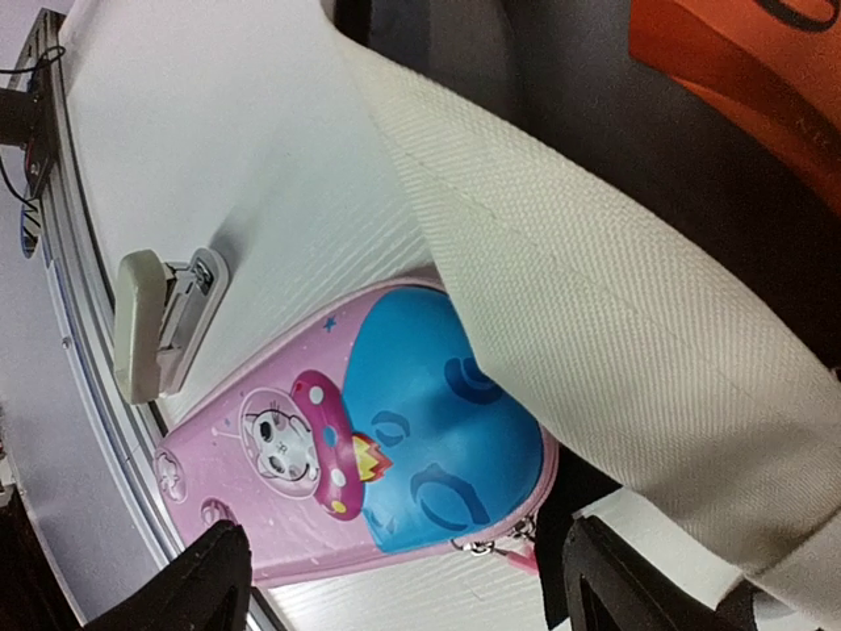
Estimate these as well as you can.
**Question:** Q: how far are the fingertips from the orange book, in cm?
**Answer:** 14.2cm

